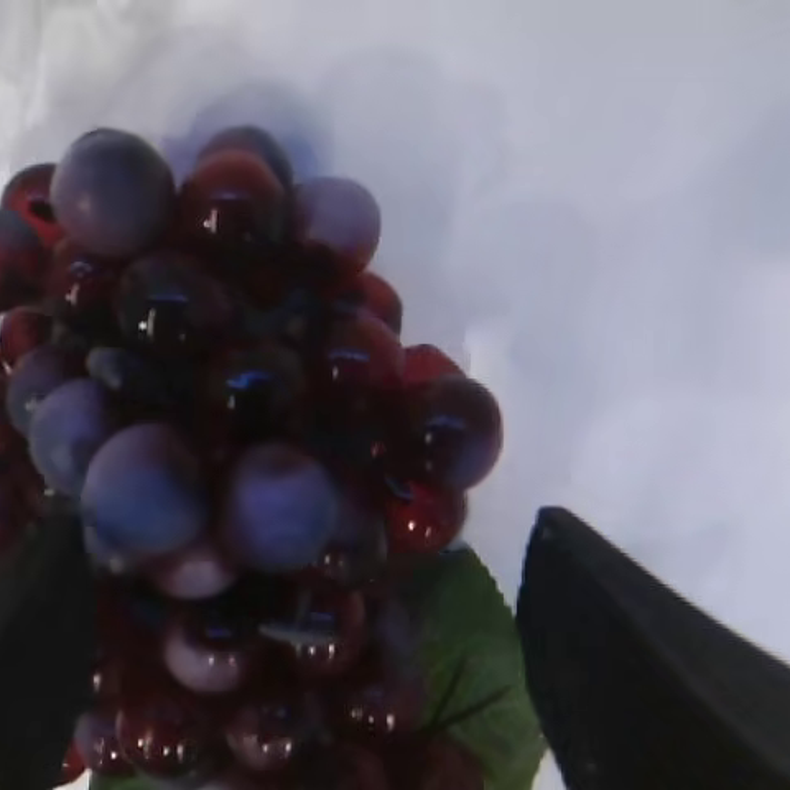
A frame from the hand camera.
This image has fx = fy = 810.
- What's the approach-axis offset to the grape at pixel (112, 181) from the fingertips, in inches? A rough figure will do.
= 1
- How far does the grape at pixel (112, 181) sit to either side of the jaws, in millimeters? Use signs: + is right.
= -28
